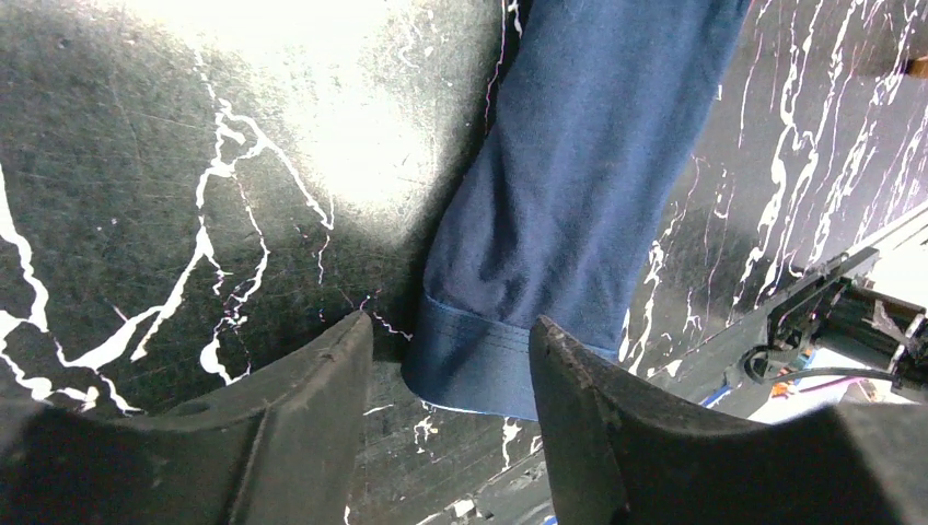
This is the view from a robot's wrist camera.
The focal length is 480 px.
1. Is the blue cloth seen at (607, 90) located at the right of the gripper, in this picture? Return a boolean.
True
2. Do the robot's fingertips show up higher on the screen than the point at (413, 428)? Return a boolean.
True.
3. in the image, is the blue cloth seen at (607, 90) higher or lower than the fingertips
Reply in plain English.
The blue cloth seen at (607, 90) is higher in the image.
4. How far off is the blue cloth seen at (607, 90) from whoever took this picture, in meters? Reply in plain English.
Somewhere near 0.157 meters.
